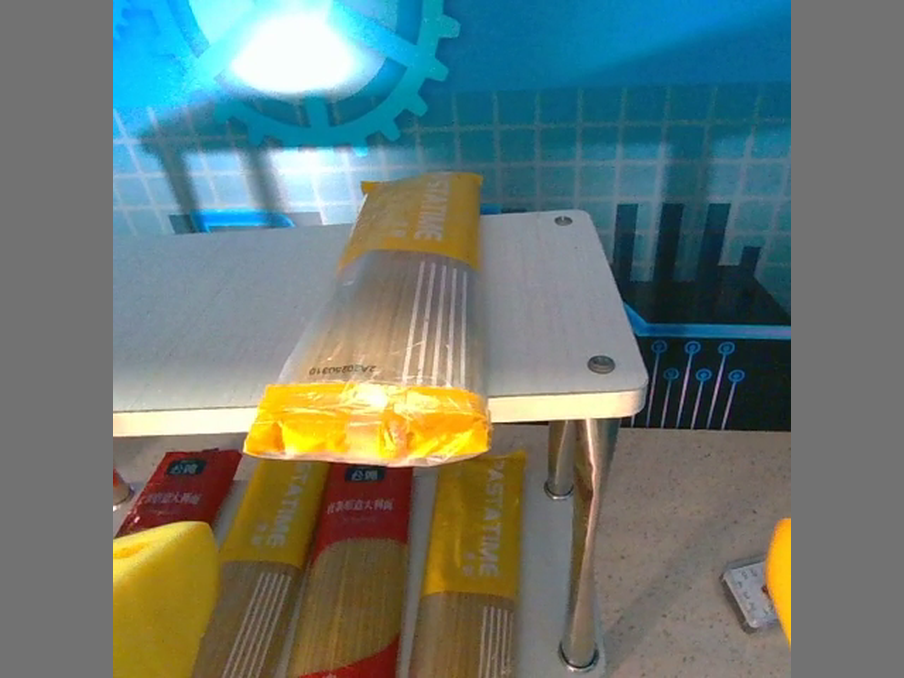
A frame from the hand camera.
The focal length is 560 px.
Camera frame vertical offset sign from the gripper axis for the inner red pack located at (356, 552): down
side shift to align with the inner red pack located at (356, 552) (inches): 4 left
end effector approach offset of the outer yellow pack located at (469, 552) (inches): 11
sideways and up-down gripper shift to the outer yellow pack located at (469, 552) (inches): 1 left, 11 down
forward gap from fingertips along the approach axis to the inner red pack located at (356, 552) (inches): 11
